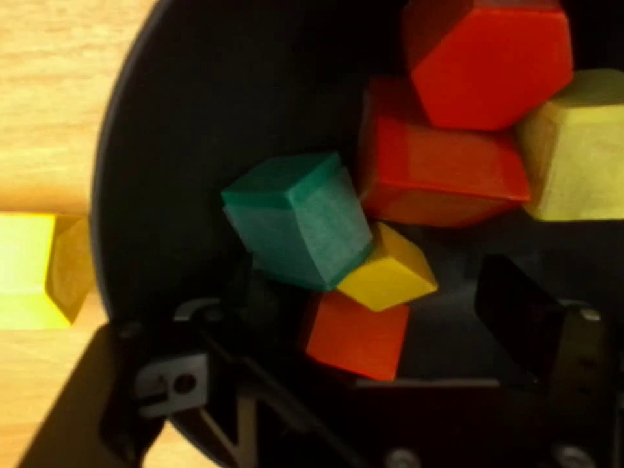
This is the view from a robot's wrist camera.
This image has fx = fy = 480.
The picture puts the spot at (167, 268) at a depth of 12 cm.
Seen from the camera, the spot at (497, 256) lies at a depth of 16 cm.
Between the spot at (327, 439) and the spot at (466, 257), the more distant from the lens is the spot at (466, 257).
The spot at (74, 346) lies at roughly 19 cm from the camera.
Of the spot at (615, 195) and the spot at (330, 359), the more distant from the viewpoint is the spot at (330, 359).
The actual distance between the spot at (497, 256) and the spot at (167, 268) is close to 11 cm.
